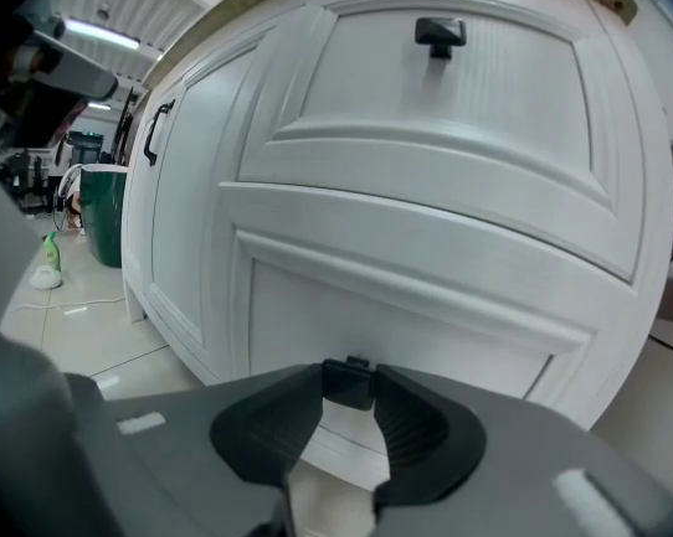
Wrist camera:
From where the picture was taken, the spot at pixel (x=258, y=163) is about 12 centimeters away.
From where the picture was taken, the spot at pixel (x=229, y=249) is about 15 centimeters away.
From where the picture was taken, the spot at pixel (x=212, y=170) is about 15 centimeters away.
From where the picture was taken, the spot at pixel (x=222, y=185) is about 14 centimeters away.
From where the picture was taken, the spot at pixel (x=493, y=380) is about 8 centimeters away.
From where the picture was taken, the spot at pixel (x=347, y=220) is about 9 centimeters away.
